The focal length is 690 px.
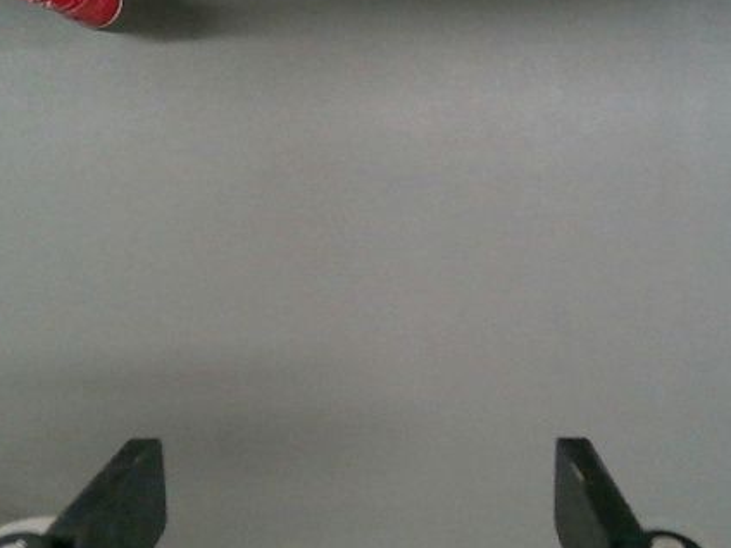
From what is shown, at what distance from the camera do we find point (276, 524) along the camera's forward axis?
66.3cm

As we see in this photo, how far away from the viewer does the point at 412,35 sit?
0.57 m

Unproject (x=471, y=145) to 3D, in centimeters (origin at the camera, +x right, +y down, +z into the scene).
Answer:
(9.2, -11.2, 58.7)

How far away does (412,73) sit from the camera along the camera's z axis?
0.57 metres

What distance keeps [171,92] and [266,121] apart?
0.272ft

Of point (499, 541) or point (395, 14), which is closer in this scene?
point (395, 14)

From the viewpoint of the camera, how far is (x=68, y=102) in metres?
0.58

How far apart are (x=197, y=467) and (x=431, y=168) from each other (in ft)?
1.13

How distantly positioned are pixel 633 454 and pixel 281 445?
0.33m

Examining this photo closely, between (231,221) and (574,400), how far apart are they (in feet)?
1.16

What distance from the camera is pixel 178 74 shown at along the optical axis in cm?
57.6

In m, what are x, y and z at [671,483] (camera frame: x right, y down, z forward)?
(0.288, 0.197, 0.654)

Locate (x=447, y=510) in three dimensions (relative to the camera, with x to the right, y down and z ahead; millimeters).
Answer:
(77, 221, 659)

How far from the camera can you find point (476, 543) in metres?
0.67

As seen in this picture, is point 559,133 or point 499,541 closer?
point 559,133

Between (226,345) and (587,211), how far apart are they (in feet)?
1.13

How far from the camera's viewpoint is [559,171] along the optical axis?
590mm

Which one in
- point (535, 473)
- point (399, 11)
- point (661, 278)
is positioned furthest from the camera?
point (535, 473)

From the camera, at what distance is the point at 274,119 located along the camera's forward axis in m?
0.58

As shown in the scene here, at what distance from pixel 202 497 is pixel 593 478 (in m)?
0.59

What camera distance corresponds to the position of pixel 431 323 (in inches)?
24.45

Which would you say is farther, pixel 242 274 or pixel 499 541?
pixel 499 541

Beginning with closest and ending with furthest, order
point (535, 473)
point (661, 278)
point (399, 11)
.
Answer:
point (399, 11) → point (661, 278) → point (535, 473)
